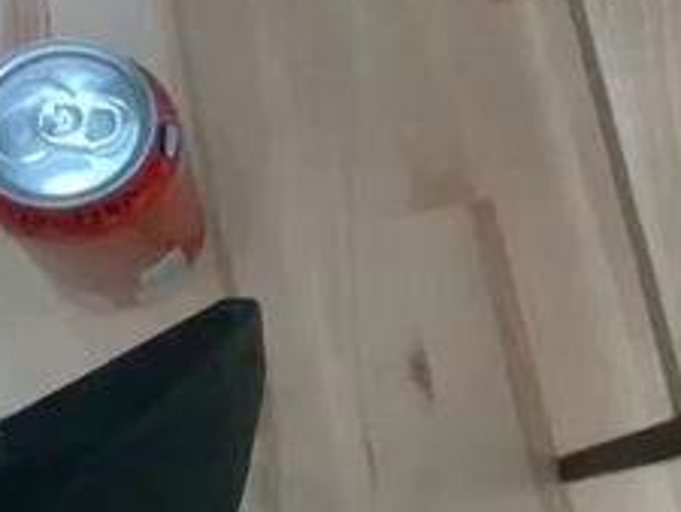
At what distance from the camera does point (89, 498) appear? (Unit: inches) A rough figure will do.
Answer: Its depth is about 3 in.
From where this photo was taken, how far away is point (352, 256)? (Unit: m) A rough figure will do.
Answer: It's 0.42 m away.
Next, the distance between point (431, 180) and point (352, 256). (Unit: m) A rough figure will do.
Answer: ~0.05 m
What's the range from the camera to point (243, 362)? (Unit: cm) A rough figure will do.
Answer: 10 cm, roughly.
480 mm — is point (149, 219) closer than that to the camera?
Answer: yes
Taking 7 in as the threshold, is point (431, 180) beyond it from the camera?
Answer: yes
